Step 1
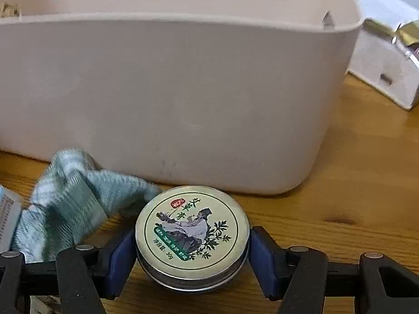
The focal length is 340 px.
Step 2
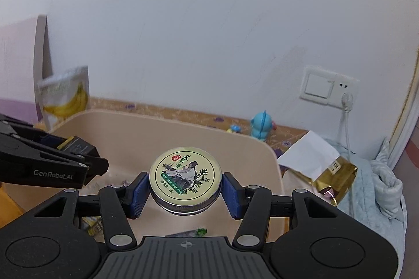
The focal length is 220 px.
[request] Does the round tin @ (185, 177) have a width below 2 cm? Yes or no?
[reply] no
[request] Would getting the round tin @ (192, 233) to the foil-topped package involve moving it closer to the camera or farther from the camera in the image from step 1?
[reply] farther
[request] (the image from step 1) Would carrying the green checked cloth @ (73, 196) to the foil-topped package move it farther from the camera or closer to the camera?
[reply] farther
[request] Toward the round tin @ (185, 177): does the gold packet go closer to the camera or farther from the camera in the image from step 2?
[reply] closer
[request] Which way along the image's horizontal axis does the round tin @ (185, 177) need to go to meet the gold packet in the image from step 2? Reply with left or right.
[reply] right
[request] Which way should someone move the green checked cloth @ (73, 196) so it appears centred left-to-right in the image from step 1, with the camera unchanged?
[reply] right
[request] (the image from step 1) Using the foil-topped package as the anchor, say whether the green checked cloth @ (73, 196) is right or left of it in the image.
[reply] left
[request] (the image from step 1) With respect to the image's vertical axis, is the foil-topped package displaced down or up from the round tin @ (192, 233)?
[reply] up
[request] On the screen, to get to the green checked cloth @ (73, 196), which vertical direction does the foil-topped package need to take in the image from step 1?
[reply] down
